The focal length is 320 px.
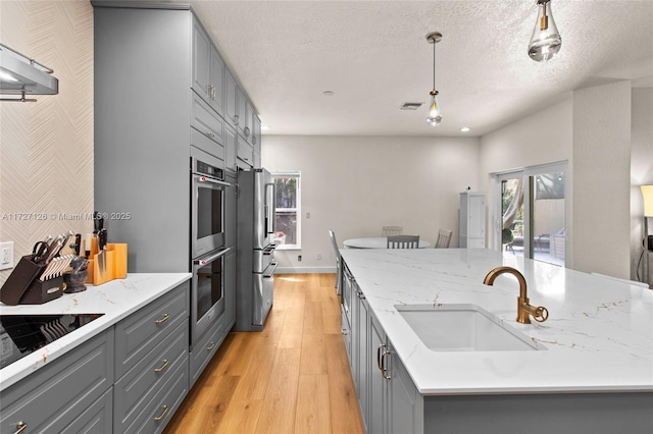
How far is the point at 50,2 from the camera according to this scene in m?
1.74

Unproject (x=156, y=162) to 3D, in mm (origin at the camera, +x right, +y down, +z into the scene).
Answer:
(-1069, -344, 2033)

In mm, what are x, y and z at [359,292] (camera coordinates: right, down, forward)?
(187, 429, 1821)

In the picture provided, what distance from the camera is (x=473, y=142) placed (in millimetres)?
6387

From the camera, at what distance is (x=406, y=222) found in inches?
249

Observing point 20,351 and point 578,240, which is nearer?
point 20,351

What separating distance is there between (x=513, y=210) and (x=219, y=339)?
16.5 feet

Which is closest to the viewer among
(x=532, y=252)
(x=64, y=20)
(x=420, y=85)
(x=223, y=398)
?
(x=64, y=20)

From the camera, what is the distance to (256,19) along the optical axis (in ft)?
7.80

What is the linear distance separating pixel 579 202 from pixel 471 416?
13.5 ft

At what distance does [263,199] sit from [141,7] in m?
1.89

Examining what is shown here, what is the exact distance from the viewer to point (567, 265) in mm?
4074

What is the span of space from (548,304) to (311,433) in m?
1.43

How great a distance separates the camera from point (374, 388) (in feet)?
4.60

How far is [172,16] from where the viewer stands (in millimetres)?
2066

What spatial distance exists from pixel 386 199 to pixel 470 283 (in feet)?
15.3

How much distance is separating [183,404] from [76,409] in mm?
1188

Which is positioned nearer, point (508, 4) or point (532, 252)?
point (508, 4)

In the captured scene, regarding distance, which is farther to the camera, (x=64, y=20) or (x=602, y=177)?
(x=602, y=177)

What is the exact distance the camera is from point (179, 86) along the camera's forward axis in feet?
6.68

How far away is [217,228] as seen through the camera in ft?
8.71

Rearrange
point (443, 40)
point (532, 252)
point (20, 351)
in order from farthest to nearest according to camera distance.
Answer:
1. point (532, 252)
2. point (443, 40)
3. point (20, 351)

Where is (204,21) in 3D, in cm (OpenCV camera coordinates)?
(-89, -143, 236)
